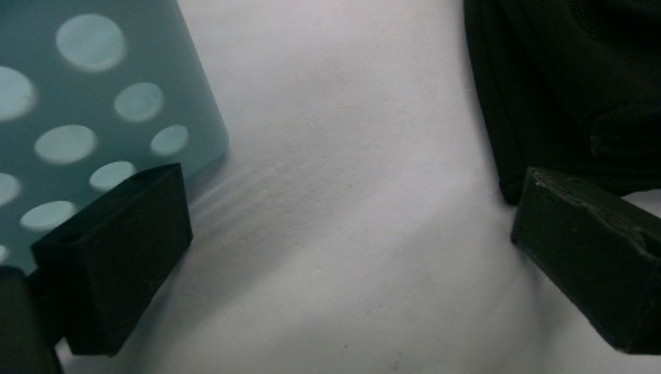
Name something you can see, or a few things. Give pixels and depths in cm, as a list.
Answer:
- black glove (569, 86): 9.8 cm
- basket wall (94, 102): 5.9 cm

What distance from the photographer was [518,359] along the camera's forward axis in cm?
8.2

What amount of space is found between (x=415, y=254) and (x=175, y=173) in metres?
0.065

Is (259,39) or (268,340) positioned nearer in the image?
(268,340)

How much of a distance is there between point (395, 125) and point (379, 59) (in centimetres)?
2.8

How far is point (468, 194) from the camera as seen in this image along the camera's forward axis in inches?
3.93

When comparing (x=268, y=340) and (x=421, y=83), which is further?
(x=421, y=83)

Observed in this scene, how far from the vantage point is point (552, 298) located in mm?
89

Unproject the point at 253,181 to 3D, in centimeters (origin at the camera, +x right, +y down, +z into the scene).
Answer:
(-2.2, -0.1, 10.0)

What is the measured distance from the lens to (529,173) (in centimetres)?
8.0

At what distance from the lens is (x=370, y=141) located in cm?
10.7

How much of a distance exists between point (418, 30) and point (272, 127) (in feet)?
0.223

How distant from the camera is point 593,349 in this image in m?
0.084

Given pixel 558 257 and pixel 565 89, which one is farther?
pixel 565 89

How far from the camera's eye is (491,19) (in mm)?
116

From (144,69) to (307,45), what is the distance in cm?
7.3

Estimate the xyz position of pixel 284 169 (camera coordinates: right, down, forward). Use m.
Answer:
(-0.013, -0.005, 0.102)

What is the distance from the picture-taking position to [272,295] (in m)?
0.087
